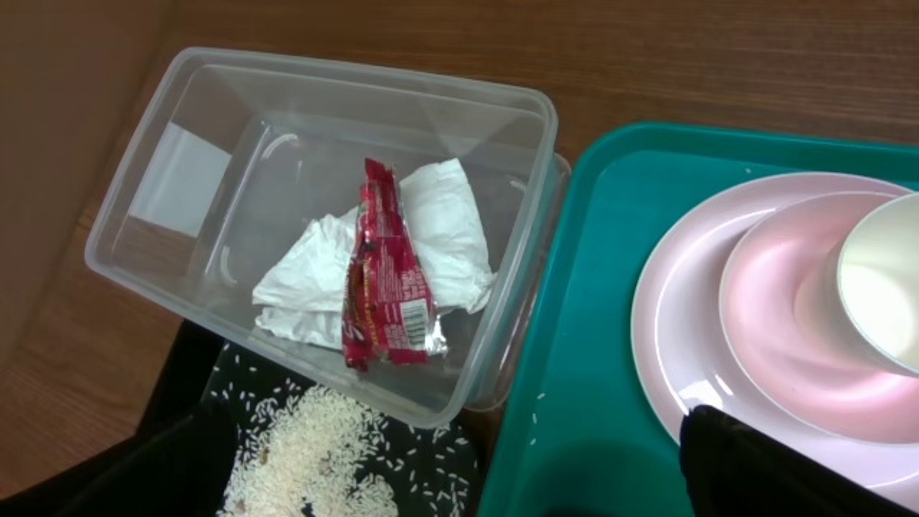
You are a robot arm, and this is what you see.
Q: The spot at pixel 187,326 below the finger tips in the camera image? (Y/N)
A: N
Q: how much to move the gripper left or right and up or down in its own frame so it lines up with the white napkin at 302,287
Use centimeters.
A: left: 10.7; down: 8.4
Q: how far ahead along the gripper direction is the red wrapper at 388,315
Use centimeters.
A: 18.2
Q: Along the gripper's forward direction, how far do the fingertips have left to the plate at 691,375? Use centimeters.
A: 14.6
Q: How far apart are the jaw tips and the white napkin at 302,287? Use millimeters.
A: 245
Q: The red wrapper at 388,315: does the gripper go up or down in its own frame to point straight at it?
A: down
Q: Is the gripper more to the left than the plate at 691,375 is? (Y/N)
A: Y
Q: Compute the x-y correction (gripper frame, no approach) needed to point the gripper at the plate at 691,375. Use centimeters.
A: right: 13.7; down: 11.0
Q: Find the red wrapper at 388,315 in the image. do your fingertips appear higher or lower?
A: lower
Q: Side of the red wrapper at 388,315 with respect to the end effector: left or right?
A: left
